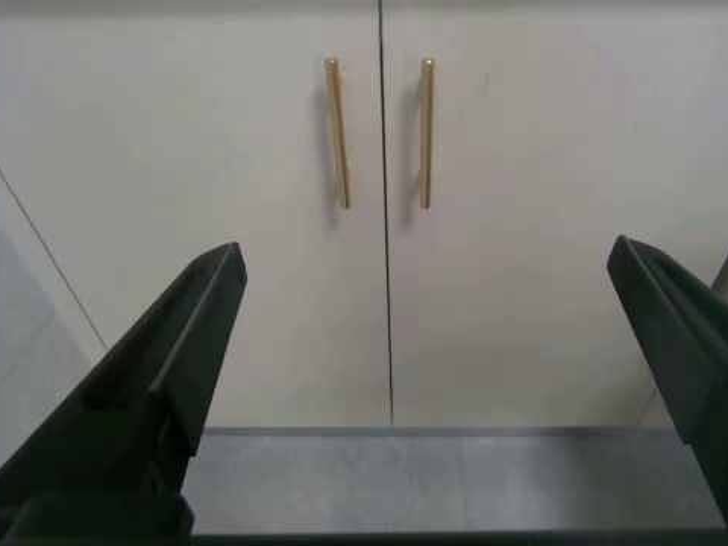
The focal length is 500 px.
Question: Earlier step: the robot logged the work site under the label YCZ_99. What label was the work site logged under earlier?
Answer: YCZ_99

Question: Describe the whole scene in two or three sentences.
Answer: The camera looks at a pair of pale, plain doors side by side, each with a slim gold-coloured bar handle near the gap between them. Below and to the left are grey tiled surfaces. Dark gripper fingers reach in from the left and right edges of the view.

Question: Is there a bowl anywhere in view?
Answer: No, there isn't one.

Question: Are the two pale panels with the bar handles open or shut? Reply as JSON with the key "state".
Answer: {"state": "shut"}

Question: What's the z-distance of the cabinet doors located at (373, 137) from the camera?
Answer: 44.7 centimetres

